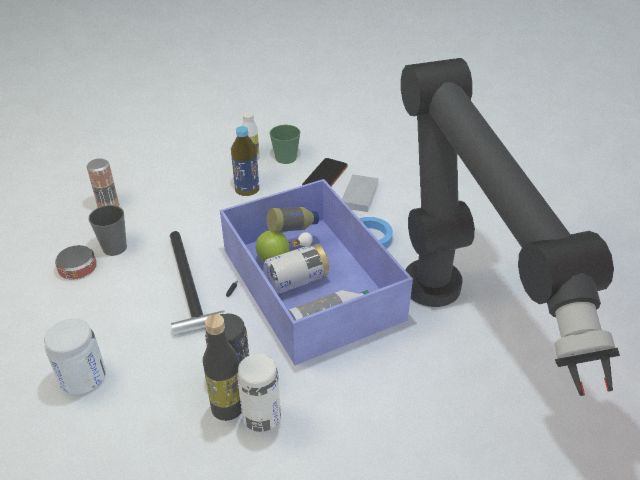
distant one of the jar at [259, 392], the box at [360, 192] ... box
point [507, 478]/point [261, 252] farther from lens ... point [261, 252]
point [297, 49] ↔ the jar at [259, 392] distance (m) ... 1.58
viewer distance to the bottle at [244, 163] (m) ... 1.66
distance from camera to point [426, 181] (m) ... 1.30
